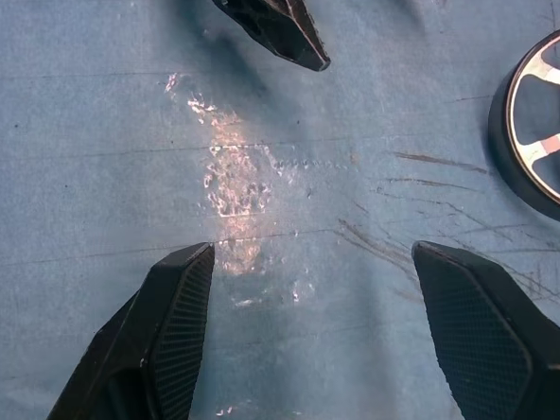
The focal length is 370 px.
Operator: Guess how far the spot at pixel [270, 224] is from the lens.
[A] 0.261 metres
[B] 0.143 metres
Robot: B
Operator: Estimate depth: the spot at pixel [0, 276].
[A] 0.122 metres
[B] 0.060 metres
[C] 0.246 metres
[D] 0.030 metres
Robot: A
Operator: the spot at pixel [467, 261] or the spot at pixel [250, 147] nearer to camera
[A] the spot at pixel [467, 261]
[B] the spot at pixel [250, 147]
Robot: A
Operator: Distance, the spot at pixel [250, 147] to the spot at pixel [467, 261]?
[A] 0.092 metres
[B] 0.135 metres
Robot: A
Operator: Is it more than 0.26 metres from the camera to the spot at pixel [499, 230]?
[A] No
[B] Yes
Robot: A
